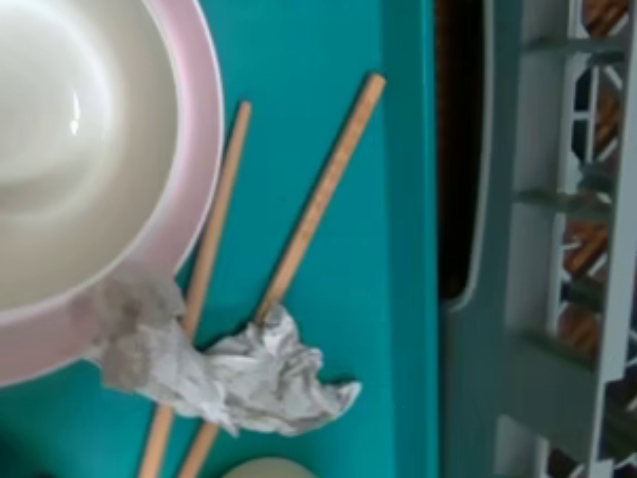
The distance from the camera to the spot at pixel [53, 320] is 25 cm.
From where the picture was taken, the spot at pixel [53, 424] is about 26 cm away.
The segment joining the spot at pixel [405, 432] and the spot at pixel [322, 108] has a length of 15 cm.
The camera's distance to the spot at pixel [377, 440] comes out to 32 cm.
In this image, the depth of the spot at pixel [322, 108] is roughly 28 cm.
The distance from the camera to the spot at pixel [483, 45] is 26 cm.
